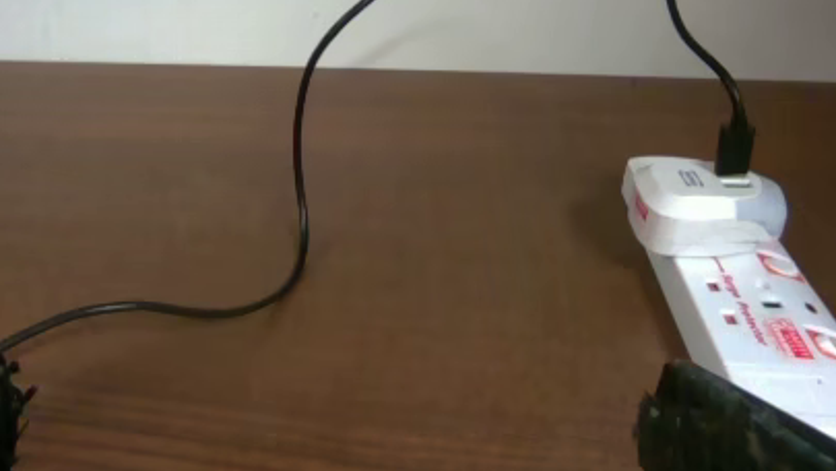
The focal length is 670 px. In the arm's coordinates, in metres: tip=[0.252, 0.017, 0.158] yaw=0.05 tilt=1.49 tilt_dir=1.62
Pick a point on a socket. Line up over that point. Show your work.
Socket: pixel (766, 319)
Spot straight below the gripper: below the image
Error right in the image ~ 0.190 m
Error up in the image ~ 0.160 m
Image right, in the arm's axes = (cos(yaw), sin(yaw)) = (cos(0.05), sin(0.05)) = (0.999, 0.050)
Image up, in the arm's axes = (-sin(yaw), cos(yaw)) = (-0.050, 0.999)
Move = error right * image right + error up * image up = 0.190 * (0.999, 0.050) + 0.160 * (-0.050, 0.999) = (0.182, 0.169) m
Goal = tip + move = (0.252, 0.017) + (0.182, 0.169) = (0.434, 0.186) m
Length of the move = sqrt(0.182**2 + 0.169**2) = 0.248 m
Lined up before the move (within 0.02 m)? 0.248 >= 0.02, so no
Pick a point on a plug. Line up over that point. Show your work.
Plug: pixel (735, 145)
Spot straight below the gripper: below the image
Error right in the image ~ 0.203 m
Error up in the image ~ 0.235 m
Image right, in the arm's axes = (cos(yaw), sin(yaw)) = (cos(0.05), sin(0.05)) = (0.999, 0.050)
Image up, in the arm's axes = (-sin(yaw), cos(yaw)) = (-0.050, 0.999)
Move = error right * image right + error up * image up = 0.203 * (0.999, 0.050) + 0.235 * (-0.050, 0.999) = (0.191, 0.245) m
Goal = tip + move = (0.252, 0.017) + (0.191, 0.245) = (0.443, 0.262) m
Length of the move = sqrt(0.191**2 + 0.245**2) = 0.311 m
Lined up before the move (within 0.02 m)? 0.311 >= 0.02, so no
